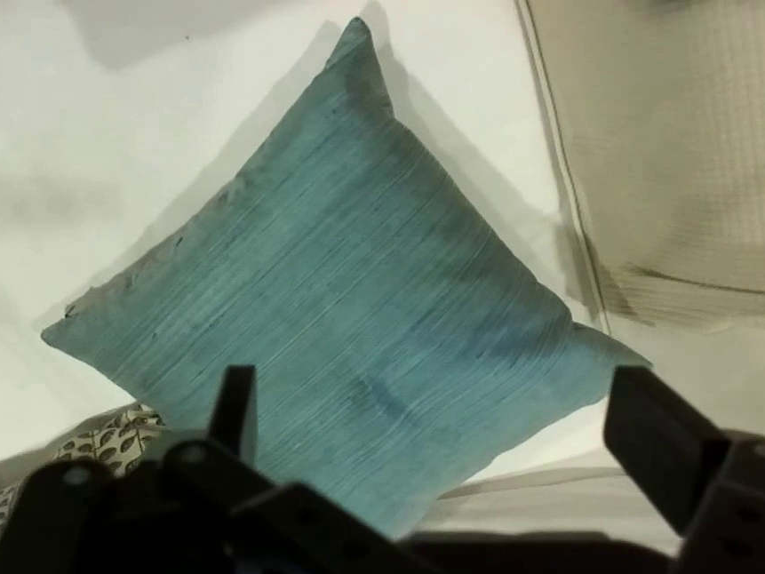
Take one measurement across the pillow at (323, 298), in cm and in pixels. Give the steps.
True size ~ 31.0 cm
Opposite edges: (218, 194), (488, 462)
Apparent size = sqrt((488 - 218)**2 + (462 - 194)**2) = 380 px
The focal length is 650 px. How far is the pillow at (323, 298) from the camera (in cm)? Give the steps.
Depth = focal length * true size / apparent size = 650 * 31.0 / 380 = 53.0 cm
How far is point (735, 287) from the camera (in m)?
0.501
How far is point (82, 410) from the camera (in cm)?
68.3
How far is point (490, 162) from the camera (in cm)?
60.3
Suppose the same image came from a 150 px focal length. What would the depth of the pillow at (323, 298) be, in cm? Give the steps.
Depth = focal length * true size / apparent size = 150 * 31.0 / 380 = 12.2 cm
